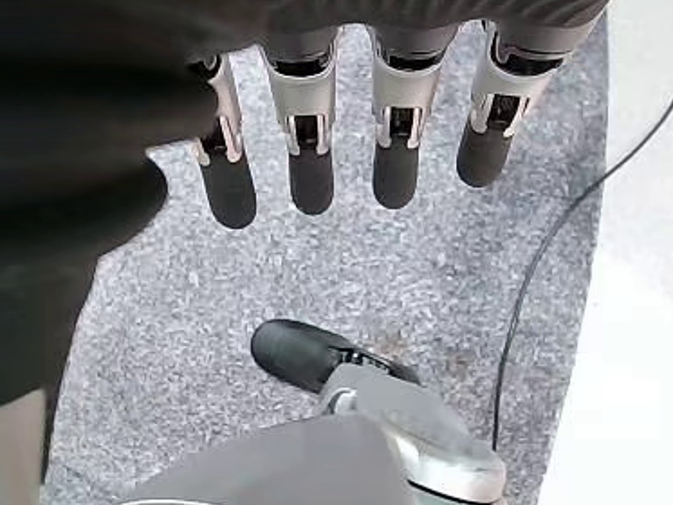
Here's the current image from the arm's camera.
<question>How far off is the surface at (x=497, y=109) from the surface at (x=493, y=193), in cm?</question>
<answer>53.1</answer>
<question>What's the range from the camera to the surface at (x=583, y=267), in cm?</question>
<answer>66.3</answer>
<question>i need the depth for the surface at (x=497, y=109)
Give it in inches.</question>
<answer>6.7</answer>
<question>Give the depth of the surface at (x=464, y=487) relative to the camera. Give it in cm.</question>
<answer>28.1</answer>
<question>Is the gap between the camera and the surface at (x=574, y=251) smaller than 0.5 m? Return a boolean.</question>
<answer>False</answer>
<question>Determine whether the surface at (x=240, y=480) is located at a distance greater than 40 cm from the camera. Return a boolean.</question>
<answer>False</answer>
